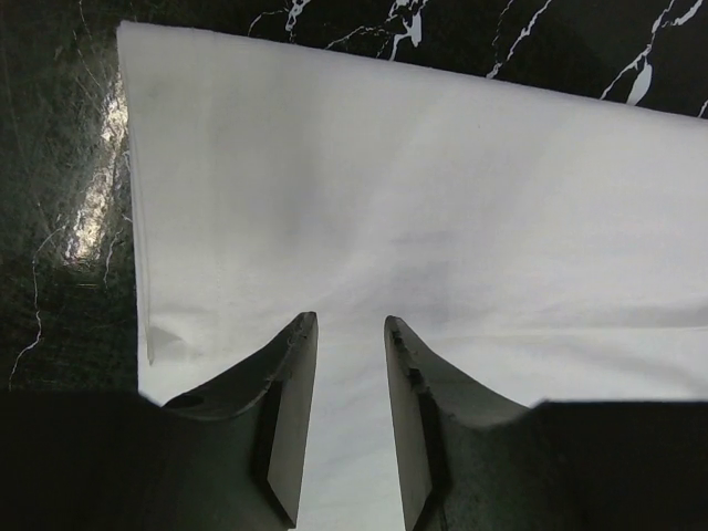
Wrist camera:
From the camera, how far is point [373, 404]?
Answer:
0.233m
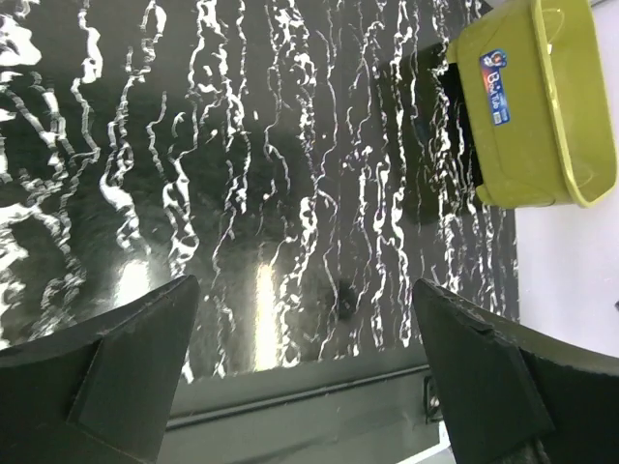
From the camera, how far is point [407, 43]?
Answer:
0.627m
